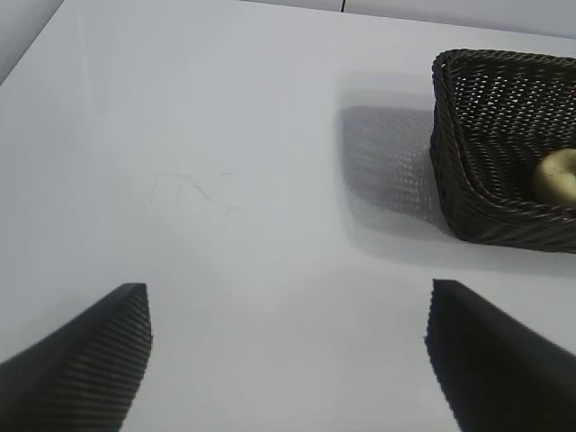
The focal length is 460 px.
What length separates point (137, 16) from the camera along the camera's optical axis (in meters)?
0.606

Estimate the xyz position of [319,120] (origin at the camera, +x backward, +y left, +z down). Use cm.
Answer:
(-52.2, -2.9, -9.5)

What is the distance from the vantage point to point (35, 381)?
0.074 m

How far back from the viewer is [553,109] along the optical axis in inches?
19.46

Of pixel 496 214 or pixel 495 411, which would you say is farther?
pixel 496 214

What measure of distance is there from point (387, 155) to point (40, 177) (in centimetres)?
33.9

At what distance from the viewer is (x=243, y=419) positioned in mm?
316

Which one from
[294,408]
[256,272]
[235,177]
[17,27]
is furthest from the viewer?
[17,27]

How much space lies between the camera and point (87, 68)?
0.530 meters

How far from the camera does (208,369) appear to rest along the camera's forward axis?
334 millimetres

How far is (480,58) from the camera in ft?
1.483

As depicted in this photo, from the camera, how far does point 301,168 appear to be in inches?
18.55

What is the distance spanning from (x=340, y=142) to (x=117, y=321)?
0.422m

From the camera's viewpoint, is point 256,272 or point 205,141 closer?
point 256,272

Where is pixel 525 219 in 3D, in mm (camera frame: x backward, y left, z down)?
(-349, -173, 11)

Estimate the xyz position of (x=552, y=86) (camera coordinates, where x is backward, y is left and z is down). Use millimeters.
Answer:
(-476, -262, -119)

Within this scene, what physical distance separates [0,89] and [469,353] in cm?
54.5

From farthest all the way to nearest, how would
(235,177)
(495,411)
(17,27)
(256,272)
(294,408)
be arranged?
1. (17,27)
2. (235,177)
3. (256,272)
4. (294,408)
5. (495,411)

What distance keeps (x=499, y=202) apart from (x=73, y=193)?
0.358 metres

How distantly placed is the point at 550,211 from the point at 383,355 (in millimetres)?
165

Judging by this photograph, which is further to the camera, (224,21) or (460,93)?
(224,21)

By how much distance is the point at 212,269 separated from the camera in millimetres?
386
